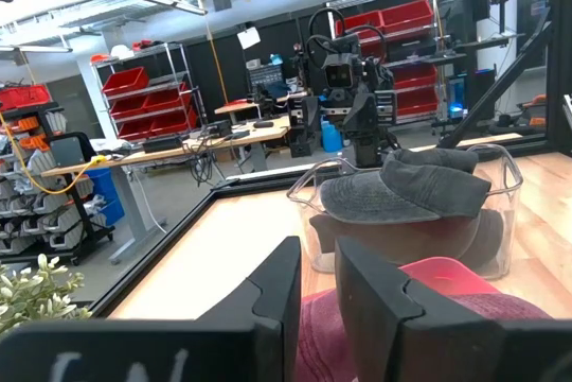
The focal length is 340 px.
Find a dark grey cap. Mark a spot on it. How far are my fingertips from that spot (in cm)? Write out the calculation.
Where the fingertips would meet: at (319, 254), depth ~ 11.0 cm
Dark grey cap: at (408, 192), depth ~ 36.8 cm
Ahead = object depth - fingertip depth = 36.8 - 11.0 = 25.8 cm
Right of the fingertips ~ 11.9 cm
Down from the fingertips ~ -2.1 cm
Distance = sqrt(ahead**2 + right**2 + down**2) = sqrt(25.8**2 + 11.9**2 + (-2.1)**2) = 28.5 cm
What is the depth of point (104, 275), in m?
2.661
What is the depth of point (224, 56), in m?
4.498
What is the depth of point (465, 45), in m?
3.317
